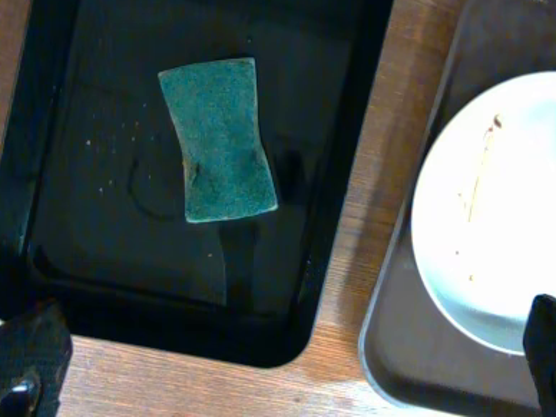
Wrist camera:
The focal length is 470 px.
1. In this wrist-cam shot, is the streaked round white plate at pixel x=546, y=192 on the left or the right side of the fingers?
right
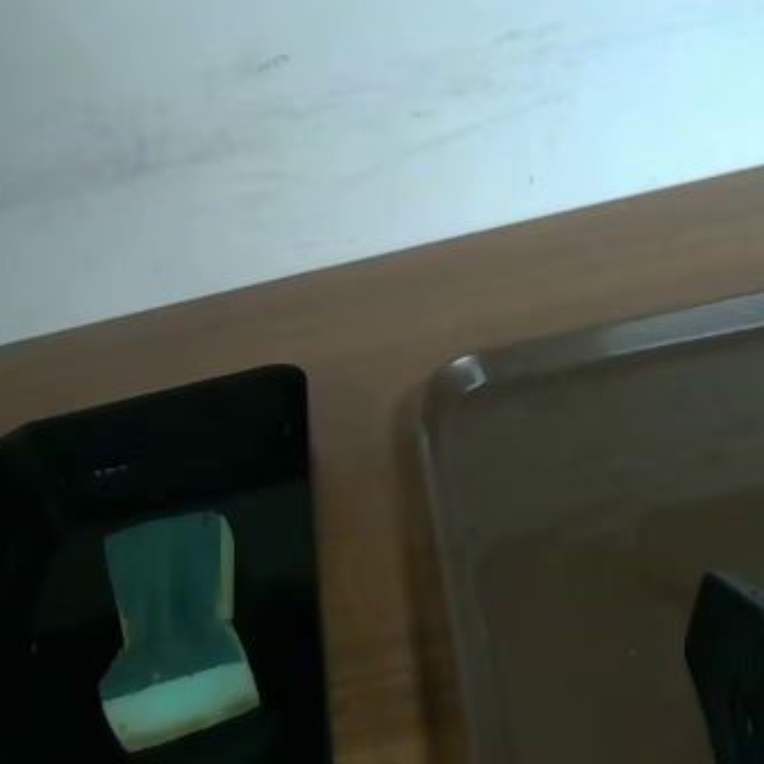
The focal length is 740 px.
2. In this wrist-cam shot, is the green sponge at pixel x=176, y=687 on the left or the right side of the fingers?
left
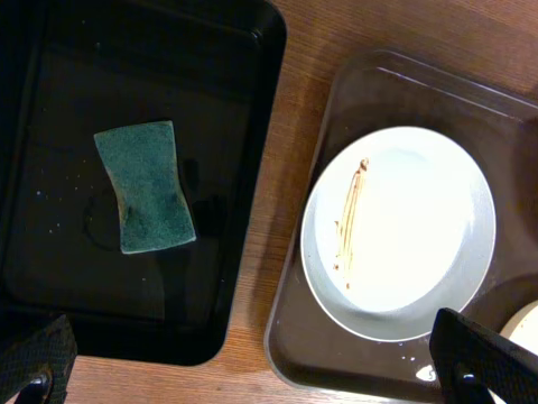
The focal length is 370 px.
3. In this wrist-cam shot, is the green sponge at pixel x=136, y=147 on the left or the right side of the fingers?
left
